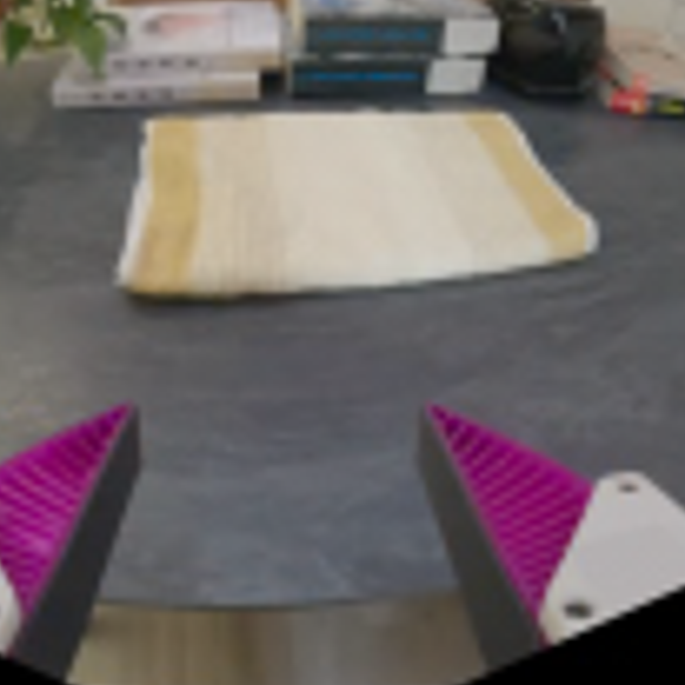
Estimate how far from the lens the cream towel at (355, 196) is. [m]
0.44 metres
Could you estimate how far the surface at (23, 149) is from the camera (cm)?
45 centimetres
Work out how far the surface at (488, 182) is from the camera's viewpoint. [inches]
18 inches
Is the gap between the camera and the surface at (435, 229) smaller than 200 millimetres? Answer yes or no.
No
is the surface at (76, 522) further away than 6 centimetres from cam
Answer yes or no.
Yes
